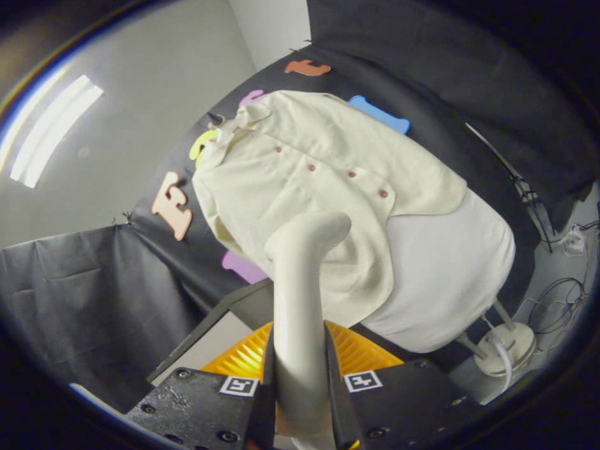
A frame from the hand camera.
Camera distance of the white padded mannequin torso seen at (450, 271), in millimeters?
273 millimeters
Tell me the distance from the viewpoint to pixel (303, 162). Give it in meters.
0.407 meters
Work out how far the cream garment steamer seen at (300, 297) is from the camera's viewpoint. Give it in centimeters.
11.9 centimeters
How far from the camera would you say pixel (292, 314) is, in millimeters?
111 millimeters
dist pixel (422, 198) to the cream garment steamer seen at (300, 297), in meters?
0.315 meters
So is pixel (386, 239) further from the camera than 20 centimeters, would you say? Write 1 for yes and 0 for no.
1
